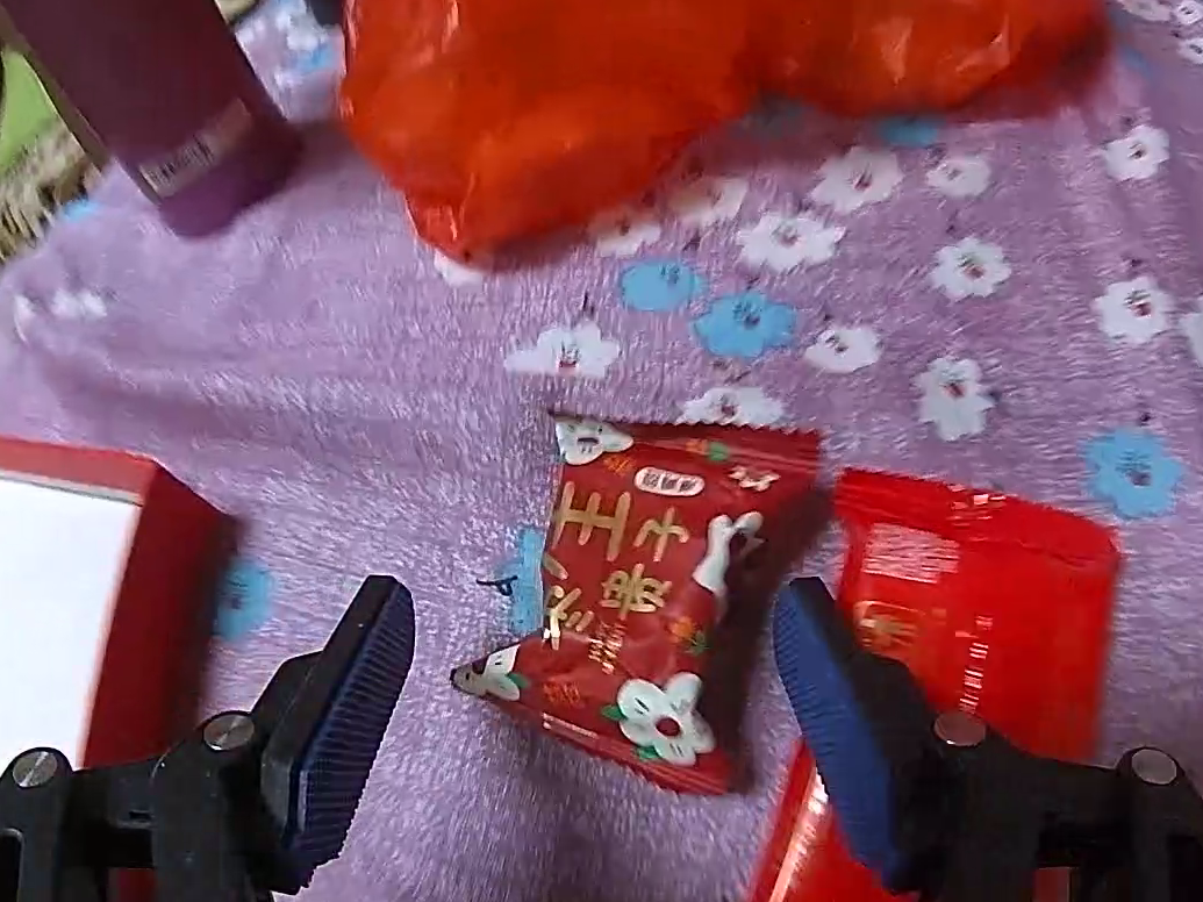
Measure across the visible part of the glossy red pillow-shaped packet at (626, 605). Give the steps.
Real size ≈ 6.0 cm
Edges: (588, 749), (674, 426)
Apparent size = sqrt((674 - 588)^2 + (749 - 426)^2) = 334 px
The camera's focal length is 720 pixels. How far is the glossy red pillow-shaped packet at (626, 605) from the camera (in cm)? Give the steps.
Depth = focal length * real size / apparent size = 720 * 6.0 / 334 = 12.9 cm
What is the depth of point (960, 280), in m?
0.154
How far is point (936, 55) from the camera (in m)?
0.165
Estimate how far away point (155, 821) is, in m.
0.057
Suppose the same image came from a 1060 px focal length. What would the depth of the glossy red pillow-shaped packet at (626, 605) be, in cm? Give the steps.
Depth = focal length * real size / apparent size = 1060 * 6.0 / 334 = 19.0 cm
